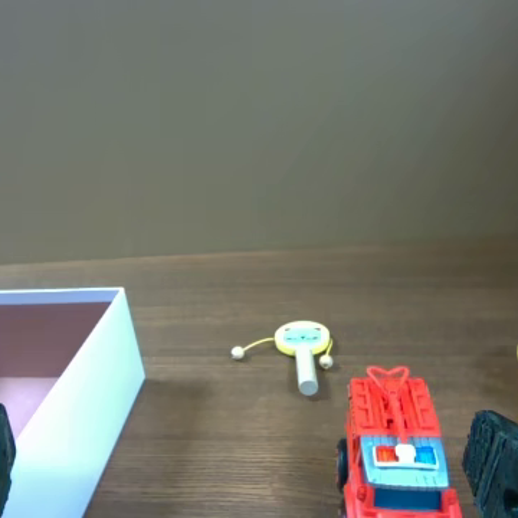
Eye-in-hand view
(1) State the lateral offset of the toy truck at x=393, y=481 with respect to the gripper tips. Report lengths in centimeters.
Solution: 6.8cm to the right, roughly.
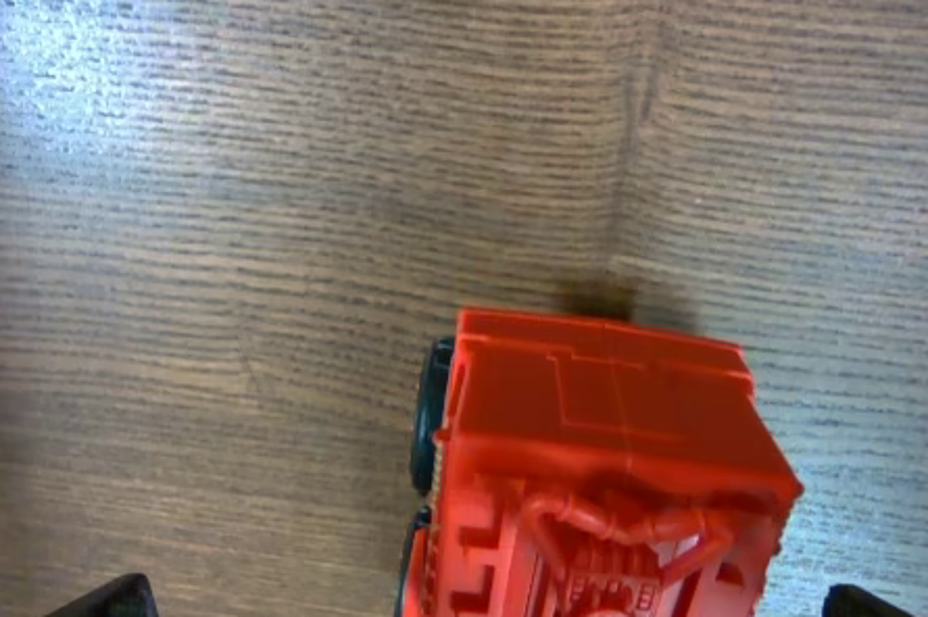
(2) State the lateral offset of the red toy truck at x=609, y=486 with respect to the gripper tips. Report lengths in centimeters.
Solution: 1.4cm to the right, roughly.
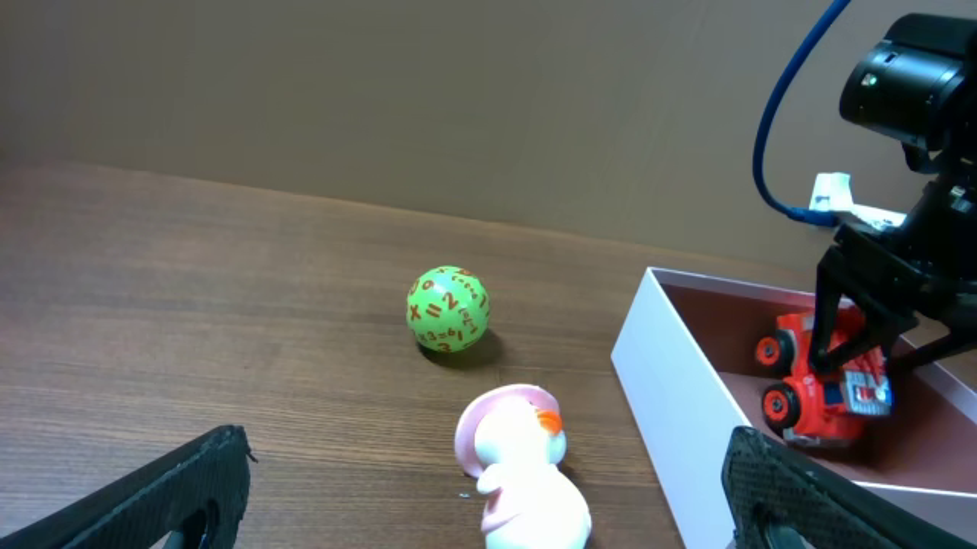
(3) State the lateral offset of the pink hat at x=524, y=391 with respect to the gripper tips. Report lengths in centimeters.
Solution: 2.0cm to the right, roughly.
